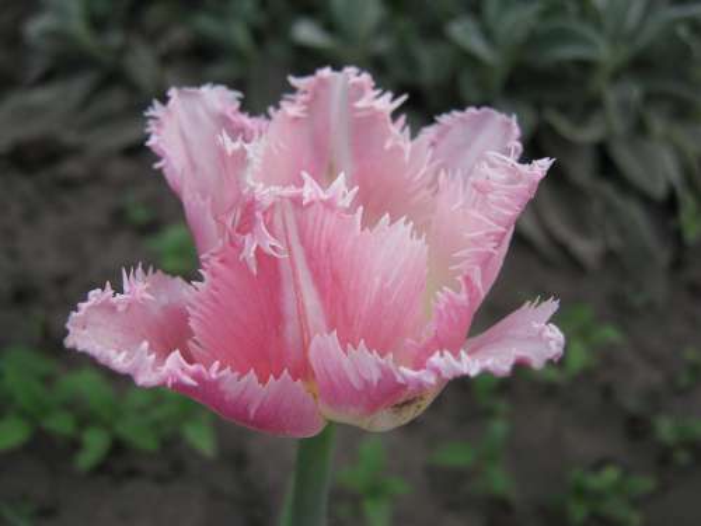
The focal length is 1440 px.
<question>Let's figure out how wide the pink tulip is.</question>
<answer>Roughly 88 mm</answer>
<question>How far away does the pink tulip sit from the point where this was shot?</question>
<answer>Roughly 265 mm</answer>
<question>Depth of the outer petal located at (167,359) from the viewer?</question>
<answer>Roughly 257 mm</answer>
